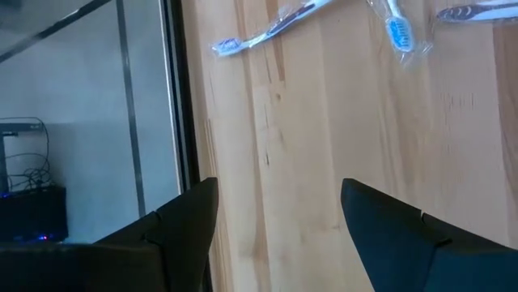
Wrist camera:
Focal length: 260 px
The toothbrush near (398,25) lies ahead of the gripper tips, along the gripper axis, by 149 mm.
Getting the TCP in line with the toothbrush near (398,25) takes 108 mm right and 78 mm up.
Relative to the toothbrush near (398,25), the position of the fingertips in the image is lower.
